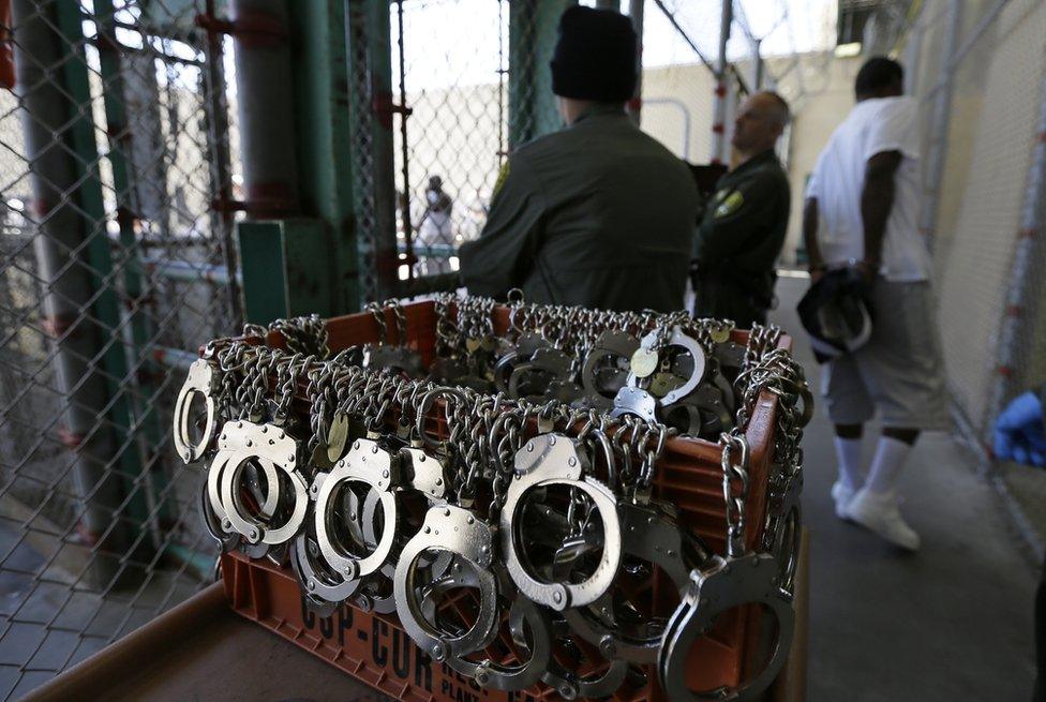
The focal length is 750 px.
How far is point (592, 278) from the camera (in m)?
2.02
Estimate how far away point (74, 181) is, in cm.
229.9
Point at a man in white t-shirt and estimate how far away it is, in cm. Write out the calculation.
Position in the image: (897, 294)
Edge pixels: (871, 62), (893, 542)
Apparent span = √((893 - 871)² + (542 - 62)²) = 481 px
Actual span ≈ 178.7 cm
Distance = focal length · actual span / apparent span = 750 · 178.7 / 481 = 278.6 cm
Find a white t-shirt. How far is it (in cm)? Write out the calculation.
Position in the image: (849, 183)
Edge pixels: (868, 100), (890, 280)
Apparent span = √((890 - 868)² + (280 - 100)²) = 181 px
Actual span ≈ 66.7 cm
Distance = focal length · actual span / apparent span = 750 · 66.7 / 181 = 276.4 cm
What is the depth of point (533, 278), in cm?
208.4
